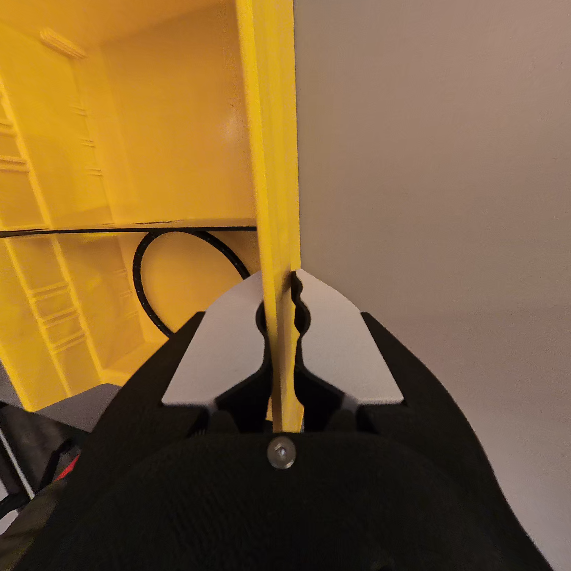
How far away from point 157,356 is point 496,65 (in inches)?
8.30

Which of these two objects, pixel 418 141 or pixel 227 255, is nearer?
pixel 418 141

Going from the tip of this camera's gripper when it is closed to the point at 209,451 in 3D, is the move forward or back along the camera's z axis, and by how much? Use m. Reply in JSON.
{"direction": "back", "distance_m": 0.095}

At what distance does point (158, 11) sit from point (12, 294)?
21.4 centimetres

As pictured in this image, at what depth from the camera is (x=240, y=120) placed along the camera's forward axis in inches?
6.30

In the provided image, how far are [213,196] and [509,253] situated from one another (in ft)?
0.668

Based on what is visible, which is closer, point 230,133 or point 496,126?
point 496,126

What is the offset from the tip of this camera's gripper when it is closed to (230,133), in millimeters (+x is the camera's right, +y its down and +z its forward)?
(-36, -97, 19)

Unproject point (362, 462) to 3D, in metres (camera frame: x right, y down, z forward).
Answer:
(0.016, 0.036, 0.049)

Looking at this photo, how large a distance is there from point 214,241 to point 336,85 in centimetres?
13.0

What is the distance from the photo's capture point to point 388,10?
13.1cm

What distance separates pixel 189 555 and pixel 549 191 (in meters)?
0.213

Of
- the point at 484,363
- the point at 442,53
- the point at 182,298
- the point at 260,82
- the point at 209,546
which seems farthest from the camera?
the point at 182,298

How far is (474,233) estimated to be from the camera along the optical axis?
0.152 m

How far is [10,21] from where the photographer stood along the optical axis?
0.153 metres

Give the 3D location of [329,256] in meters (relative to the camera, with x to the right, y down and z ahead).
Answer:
(0.034, -0.022, 0.183)

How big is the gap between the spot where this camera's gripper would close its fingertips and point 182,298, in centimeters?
12.3

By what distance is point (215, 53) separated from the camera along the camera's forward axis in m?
0.153

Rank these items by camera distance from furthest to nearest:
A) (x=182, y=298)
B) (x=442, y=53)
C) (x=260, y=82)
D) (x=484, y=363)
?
1. (x=182, y=298)
2. (x=484, y=363)
3. (x=442, y=53)
4. (x=260, y=82)

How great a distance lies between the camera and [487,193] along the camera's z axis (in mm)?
143

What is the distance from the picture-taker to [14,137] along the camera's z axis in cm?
16.3

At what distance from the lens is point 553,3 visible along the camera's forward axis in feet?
0.372

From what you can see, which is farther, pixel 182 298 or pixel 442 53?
pixel 182 298

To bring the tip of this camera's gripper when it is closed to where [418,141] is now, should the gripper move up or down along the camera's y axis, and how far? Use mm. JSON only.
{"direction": "up", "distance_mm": 80}

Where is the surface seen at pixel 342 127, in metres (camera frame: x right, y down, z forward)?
(0.037, -0.101, 0.154)

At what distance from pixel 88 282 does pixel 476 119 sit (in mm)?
302

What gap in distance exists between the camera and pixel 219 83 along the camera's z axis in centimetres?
15.8
